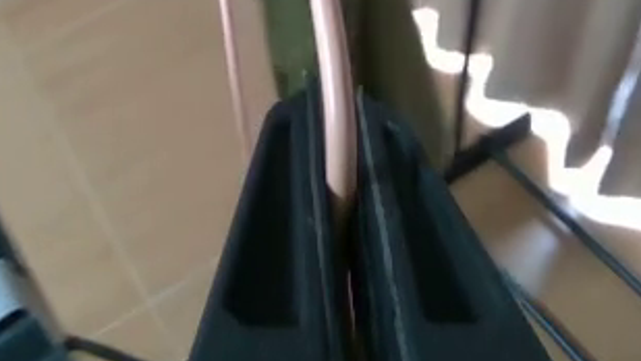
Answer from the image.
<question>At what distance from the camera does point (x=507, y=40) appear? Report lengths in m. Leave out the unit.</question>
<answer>1.185</answer>
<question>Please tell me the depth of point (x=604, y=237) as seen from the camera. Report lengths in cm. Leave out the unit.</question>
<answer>113.8</answer>
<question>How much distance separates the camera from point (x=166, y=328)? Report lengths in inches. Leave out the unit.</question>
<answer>45.3</answer>
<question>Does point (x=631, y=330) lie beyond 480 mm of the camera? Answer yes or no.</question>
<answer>Yes</answer>
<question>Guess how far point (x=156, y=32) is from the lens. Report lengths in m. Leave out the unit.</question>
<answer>1.552</answer>
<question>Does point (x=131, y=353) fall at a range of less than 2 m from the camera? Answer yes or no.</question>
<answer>Yes</answer>
